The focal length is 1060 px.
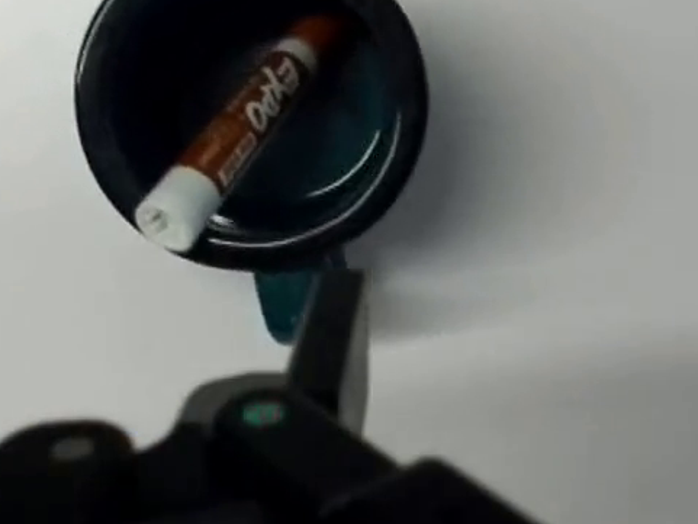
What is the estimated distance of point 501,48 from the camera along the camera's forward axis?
1.328ft

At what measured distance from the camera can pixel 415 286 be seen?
42.1 centimetres

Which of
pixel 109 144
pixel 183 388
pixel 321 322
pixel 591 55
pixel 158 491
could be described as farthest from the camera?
pixel 183 388

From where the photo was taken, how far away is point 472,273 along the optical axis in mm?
419

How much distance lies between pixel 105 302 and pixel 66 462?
32.6 cm

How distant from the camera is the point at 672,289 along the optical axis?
41.6 centimetres

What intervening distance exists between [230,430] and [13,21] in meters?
0.337

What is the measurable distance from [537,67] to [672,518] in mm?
191

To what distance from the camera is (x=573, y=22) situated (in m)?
0.402

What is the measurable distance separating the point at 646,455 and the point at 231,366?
0.170m

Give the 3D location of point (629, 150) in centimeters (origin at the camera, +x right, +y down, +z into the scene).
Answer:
(11.0, -4.4, 40.8)

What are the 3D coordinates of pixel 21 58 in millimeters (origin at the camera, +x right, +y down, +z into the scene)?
(-124, -78, 415)

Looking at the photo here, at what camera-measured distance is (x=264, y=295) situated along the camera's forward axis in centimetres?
34.8

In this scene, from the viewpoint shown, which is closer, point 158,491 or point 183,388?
point 158,491

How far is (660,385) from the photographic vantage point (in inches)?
16.62

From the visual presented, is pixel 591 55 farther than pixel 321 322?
Yes

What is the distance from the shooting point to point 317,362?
131mm

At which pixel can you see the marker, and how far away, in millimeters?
(247, 122), 331 millimeters
